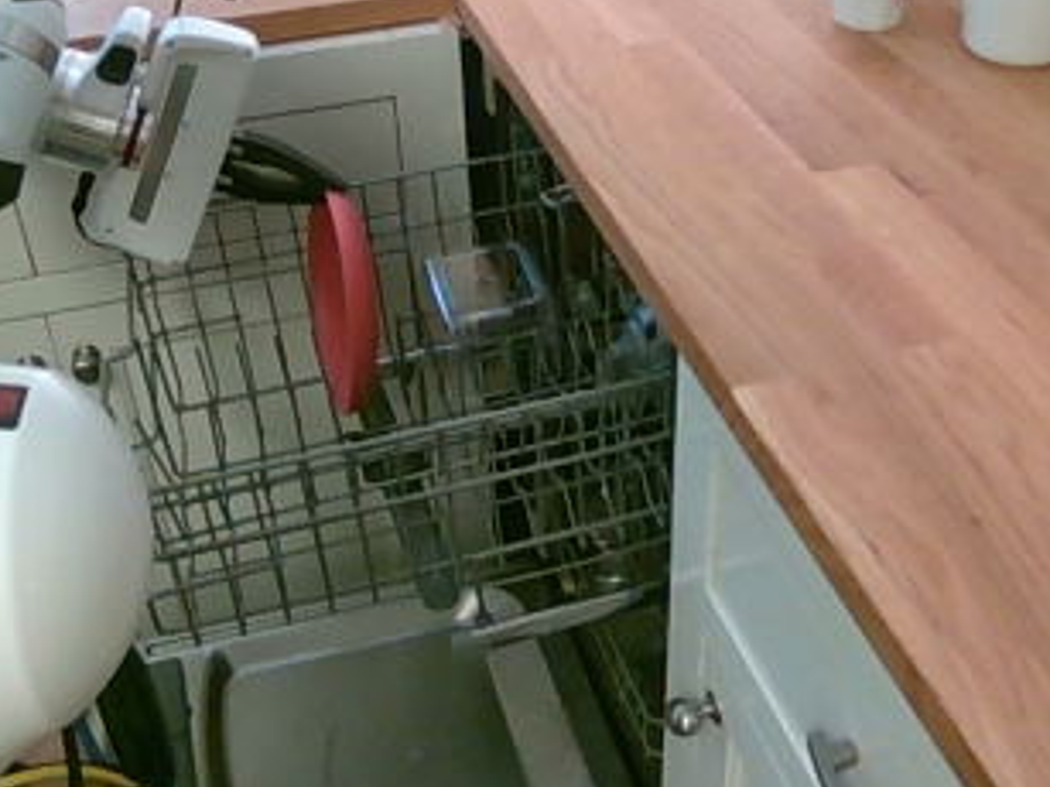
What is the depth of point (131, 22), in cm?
98.0
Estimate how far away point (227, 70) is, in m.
1.007
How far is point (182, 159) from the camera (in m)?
1.035
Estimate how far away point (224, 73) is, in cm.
100.8
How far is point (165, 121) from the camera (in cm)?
102.0
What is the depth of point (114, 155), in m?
1.016
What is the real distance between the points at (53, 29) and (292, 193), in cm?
23.2
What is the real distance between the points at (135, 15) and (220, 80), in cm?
7.7
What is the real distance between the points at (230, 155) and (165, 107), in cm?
6.2
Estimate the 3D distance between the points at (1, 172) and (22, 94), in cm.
5.5
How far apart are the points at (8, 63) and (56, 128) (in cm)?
10.4
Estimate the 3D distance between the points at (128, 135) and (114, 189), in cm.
4.8
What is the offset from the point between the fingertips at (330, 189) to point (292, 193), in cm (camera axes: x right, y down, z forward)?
-2.7, 0.4, -1.7
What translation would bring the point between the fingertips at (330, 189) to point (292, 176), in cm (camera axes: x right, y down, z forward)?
-2.5, -1.0, -2.4
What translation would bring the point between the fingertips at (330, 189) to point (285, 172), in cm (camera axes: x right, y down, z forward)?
-3.0, -1.2, -2.6
